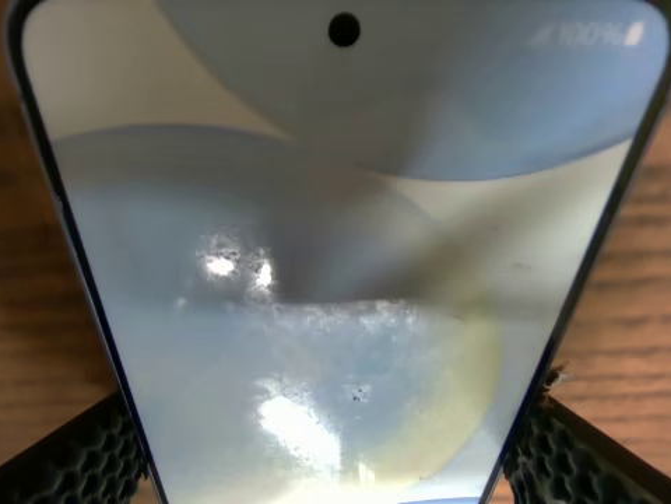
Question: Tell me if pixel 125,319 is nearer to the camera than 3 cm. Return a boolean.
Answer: False

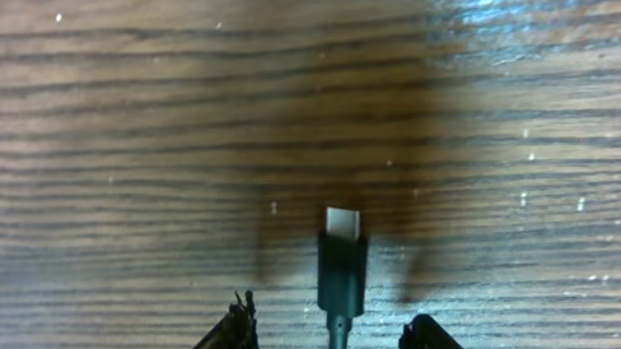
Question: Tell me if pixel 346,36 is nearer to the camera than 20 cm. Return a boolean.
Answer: True

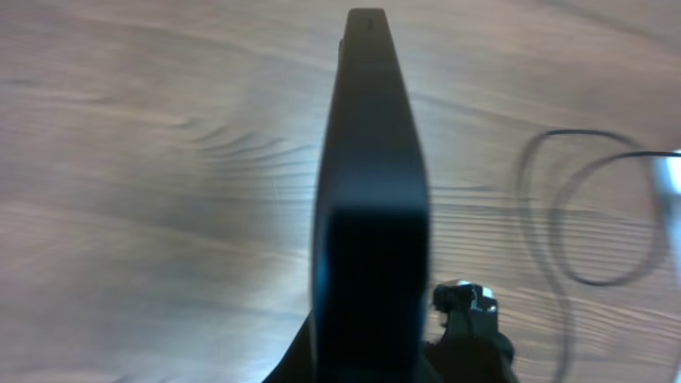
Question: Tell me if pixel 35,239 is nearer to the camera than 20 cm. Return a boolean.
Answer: False

